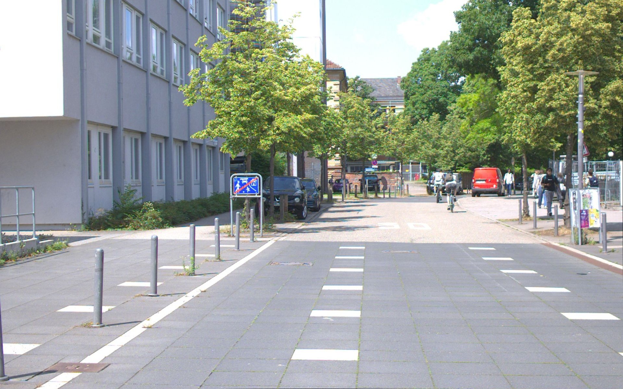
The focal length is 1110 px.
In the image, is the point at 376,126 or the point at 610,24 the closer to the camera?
the point at 610,24

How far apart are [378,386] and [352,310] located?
4.70 meters

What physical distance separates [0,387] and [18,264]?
11.2 metres

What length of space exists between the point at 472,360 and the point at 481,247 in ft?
51.8

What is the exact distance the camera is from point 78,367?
903 centimetres

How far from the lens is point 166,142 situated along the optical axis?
4365cm

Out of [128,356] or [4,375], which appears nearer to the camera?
[4,375]

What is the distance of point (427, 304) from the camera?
13.8 m

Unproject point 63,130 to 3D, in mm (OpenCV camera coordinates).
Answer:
(-6934, -1699, 31386)

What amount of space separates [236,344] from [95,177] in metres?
21.7

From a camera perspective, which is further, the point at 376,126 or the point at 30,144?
the point at 376,126

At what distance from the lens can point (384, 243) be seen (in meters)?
26.1

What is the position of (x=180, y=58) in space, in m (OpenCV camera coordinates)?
(-5.23, -5.35, 45.20)

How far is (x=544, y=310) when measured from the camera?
1314 cm

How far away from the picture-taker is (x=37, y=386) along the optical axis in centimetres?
819

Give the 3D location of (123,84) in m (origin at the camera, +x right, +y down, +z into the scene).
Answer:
(-5.91, -3.35, 35.36)

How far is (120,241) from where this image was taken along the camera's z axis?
1032 inches

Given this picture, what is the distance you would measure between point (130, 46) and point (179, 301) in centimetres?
2345

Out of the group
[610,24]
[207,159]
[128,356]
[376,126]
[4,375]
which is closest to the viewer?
[4,375]

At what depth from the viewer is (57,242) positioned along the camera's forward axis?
25736mm

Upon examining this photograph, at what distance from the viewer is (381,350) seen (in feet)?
33.0

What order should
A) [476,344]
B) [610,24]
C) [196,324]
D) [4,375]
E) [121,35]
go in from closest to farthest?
1. [4,375]
2. [476,344]
3. [196,324]
4. [610,24]
5. [121,35]

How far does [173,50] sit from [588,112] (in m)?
21.6
